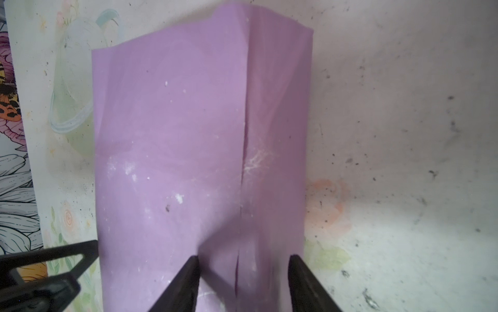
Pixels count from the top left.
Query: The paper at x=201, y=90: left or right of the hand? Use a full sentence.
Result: Aligning the TCP with the paper at x=201, y=90 requires a shift to the left.
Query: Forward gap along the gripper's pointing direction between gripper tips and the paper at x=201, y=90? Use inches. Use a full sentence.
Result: Counting only the direction the gripper points, the paper at x=201, y=90 is ahead of the jaw tips by 1.1 in.
